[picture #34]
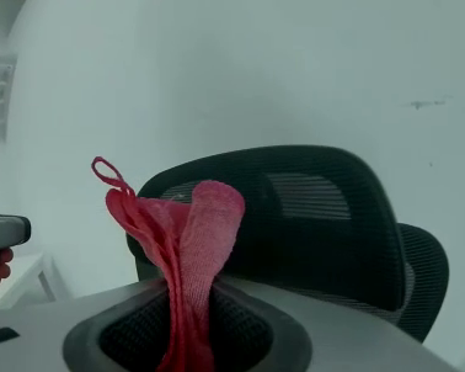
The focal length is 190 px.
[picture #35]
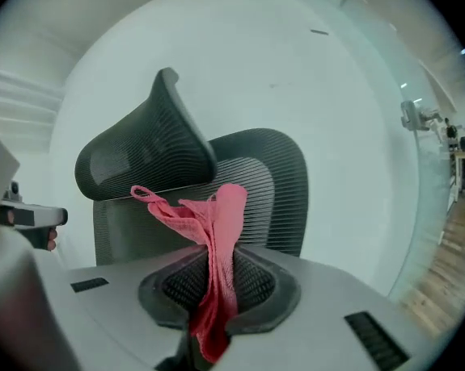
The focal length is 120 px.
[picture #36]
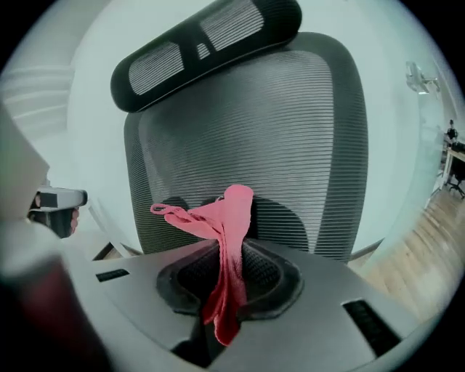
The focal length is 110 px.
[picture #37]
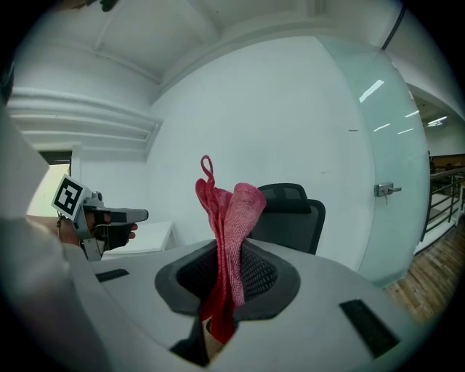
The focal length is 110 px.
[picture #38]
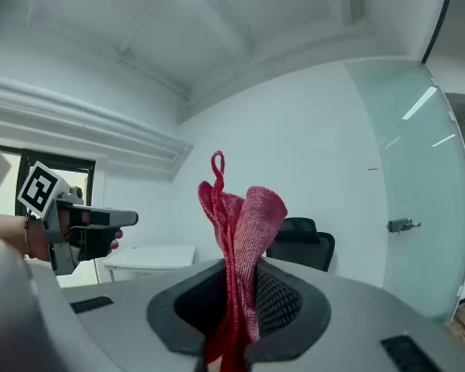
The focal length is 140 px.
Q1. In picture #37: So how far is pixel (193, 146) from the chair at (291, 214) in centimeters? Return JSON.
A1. {"result_cm": 101.9}

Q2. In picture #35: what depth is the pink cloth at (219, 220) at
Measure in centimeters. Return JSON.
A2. {"result_cm": 10.0}

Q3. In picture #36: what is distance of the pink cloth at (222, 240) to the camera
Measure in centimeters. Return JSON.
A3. {"result_cm": 9.4}

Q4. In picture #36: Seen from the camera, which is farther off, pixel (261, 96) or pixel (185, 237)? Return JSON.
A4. {"result": "pixel (185, 237)"}

